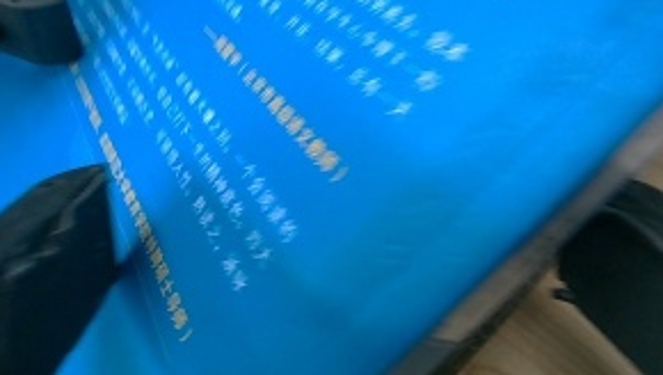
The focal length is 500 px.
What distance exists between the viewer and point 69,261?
0.226ft

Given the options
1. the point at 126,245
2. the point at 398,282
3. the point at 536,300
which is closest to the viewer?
the point at 398,282

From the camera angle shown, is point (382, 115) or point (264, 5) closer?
point (382, 115)

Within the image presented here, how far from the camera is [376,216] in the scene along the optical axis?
6.8 centimetres

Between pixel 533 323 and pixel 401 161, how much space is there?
0.348 feet

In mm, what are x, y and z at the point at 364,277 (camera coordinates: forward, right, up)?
(66, 4, -12)

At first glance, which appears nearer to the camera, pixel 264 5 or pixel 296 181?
pixel 296 181

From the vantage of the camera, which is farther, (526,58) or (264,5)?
(264,5)

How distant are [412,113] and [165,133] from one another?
5.3cm

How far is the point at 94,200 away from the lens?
0.08 m

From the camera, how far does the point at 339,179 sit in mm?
73

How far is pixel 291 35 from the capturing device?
0.09 meters

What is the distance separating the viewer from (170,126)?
0.324 feet

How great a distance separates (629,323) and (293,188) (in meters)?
0.05

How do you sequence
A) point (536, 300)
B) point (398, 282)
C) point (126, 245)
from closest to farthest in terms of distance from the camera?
point (398, 282) → point (126, 245) → point (536, 300)

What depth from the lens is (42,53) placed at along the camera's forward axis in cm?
14.2

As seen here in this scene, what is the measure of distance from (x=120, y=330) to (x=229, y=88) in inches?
1.89

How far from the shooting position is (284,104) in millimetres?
85

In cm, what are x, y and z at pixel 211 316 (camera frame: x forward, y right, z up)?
(7.6, -1.8, -2.0)

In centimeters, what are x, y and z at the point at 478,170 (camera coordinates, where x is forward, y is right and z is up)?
(6.3, 1.8, 0.2)

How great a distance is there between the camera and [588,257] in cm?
8.0

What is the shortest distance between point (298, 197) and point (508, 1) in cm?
4.1
